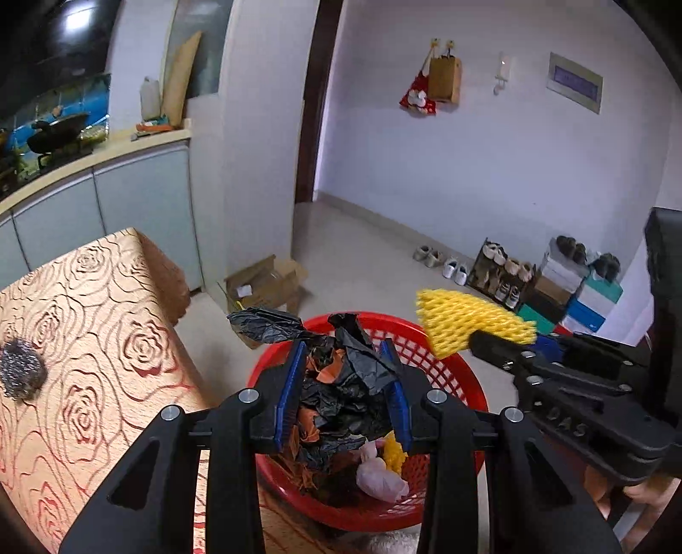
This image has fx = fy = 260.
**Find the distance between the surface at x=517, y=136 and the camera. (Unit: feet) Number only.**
3.8

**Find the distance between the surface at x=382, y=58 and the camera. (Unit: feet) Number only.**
4.6

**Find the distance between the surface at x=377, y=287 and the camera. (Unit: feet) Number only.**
4.7

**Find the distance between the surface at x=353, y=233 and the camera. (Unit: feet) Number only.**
6.3

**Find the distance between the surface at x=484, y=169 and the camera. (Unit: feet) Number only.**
4.6

